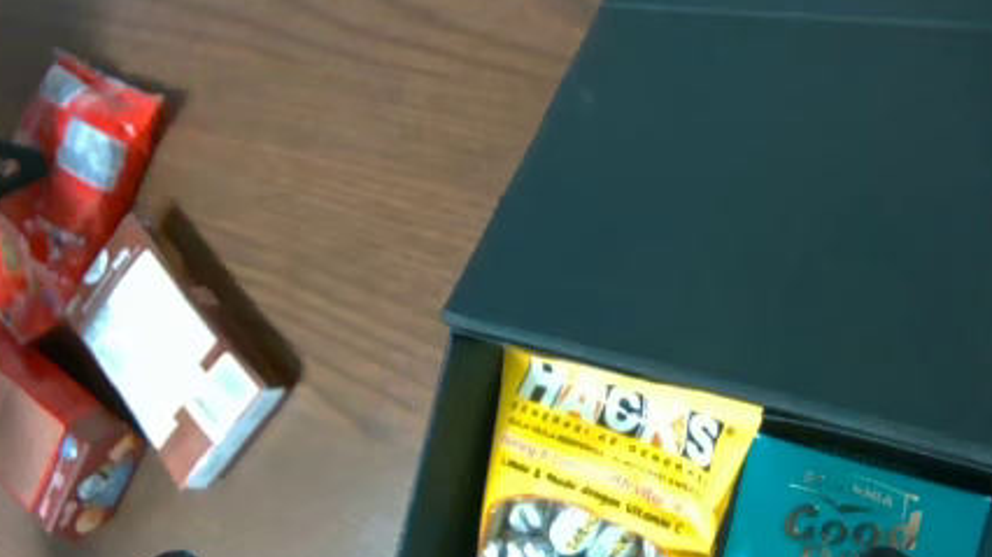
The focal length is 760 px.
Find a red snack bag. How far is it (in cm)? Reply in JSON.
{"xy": [91, 117], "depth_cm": 46.4}
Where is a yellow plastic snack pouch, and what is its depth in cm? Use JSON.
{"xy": [620, 448], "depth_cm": 30.7}
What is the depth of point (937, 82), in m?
0.29
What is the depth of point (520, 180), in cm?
31.2
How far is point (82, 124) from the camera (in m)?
0.47
